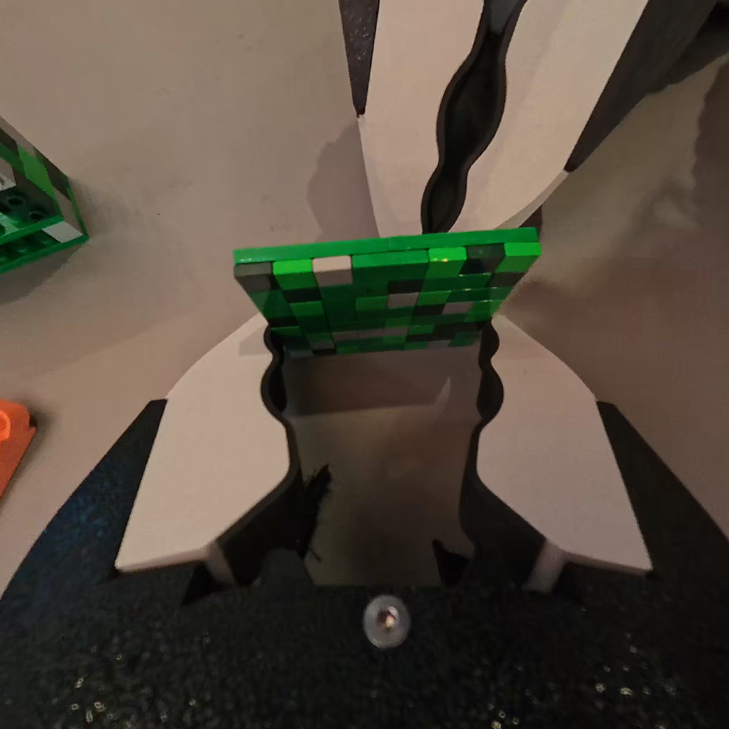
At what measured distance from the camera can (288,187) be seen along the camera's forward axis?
158 mm

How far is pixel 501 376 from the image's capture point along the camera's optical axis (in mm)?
96

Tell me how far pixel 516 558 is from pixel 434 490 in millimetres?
66

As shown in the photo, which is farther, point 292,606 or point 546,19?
point 546,19

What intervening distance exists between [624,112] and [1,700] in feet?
0.504

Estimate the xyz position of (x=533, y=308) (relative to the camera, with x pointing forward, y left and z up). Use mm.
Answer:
(146, -65, 22)

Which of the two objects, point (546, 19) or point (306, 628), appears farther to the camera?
point (546, 19)

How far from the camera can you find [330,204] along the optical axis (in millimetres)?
156

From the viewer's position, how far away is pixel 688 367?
0.459 ft

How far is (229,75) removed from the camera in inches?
6.71

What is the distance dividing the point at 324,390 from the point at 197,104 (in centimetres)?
13.6

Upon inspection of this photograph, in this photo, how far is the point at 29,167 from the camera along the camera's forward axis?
0.135 m

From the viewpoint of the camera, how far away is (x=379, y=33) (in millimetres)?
98

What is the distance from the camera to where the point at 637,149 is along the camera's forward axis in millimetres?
160

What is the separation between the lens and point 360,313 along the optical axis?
0.106 meters

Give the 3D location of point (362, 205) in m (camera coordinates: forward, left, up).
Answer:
(0.156, 0.000, 0.065)

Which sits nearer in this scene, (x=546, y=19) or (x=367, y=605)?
(x=367, y=605)

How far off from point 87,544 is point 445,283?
0.082 meters

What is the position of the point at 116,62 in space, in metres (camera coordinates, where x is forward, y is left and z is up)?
(0.172, 0.107, 0.133)

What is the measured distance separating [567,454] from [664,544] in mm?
20
